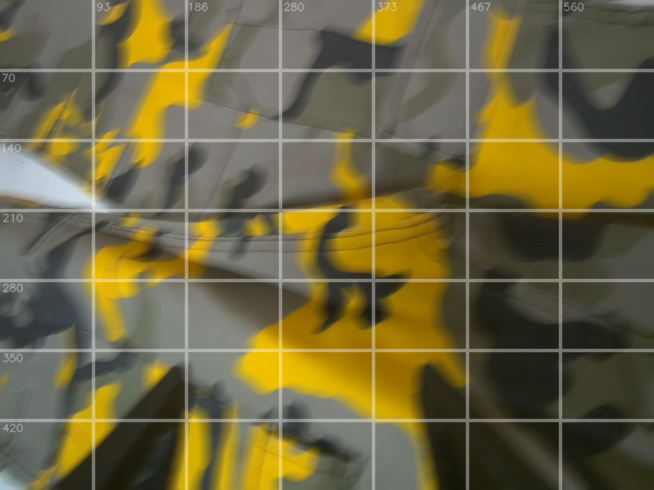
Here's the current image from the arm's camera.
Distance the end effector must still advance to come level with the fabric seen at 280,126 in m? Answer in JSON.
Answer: {"answer_m": 0.171}
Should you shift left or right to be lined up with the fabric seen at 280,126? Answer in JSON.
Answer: {"answer": "left"}
